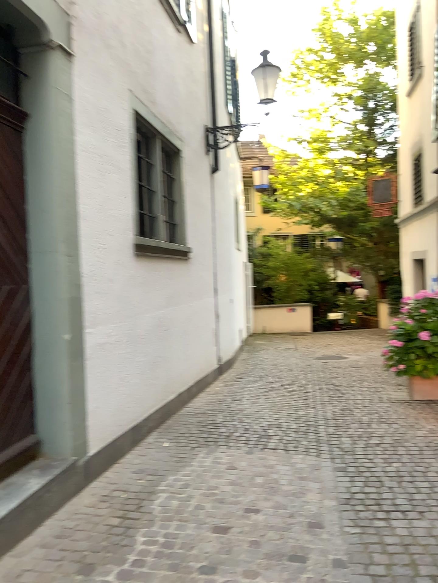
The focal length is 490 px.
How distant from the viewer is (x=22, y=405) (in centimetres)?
311

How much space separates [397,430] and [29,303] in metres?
3.41

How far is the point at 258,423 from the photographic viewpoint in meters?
4.83

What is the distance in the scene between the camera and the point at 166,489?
10.6 ft

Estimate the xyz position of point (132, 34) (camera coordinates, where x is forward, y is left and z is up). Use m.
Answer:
(4.72, 0.83, 2.43)

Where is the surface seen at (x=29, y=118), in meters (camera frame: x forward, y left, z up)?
(3.11, 1.20, 1.06)

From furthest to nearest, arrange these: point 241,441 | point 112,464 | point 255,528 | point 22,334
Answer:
point 241,441, point 112,464, point 22,334, point 255,528

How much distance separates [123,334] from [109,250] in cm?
75

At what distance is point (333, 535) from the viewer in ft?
8.65

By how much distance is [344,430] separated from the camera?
457 centimetres

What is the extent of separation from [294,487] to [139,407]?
5.87ft

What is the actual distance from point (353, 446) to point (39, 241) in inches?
117

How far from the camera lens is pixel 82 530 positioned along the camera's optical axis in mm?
2668

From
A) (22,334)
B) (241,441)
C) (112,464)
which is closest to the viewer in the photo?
(22,334)

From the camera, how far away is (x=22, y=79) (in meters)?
3.12

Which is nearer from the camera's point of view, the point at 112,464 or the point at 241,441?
the point at 112,464

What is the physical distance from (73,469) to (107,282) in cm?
143

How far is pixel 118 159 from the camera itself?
13.9 feet

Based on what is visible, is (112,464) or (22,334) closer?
(22,334)

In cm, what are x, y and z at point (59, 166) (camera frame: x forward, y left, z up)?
(321, 104, 78)

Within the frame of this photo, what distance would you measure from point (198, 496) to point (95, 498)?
2.12 feet

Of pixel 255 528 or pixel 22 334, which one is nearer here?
pixel 255 528

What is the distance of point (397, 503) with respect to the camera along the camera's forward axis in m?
2.99
